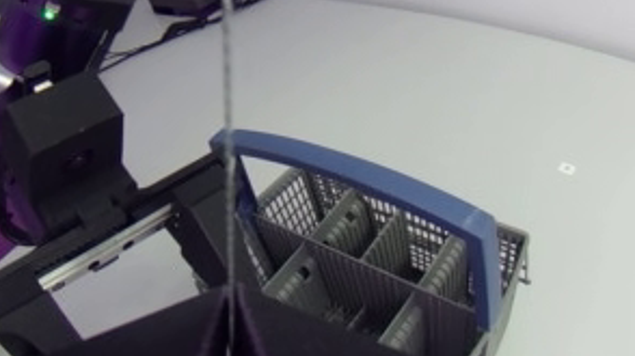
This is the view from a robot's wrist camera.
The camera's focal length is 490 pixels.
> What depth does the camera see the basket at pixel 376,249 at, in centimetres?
37.0
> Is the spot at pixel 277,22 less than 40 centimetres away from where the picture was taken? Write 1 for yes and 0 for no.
0
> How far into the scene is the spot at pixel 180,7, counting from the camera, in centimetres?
113.7
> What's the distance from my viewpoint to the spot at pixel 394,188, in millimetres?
259
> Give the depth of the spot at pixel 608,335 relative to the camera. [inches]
14.4
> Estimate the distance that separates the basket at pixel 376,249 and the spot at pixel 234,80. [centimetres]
55.1
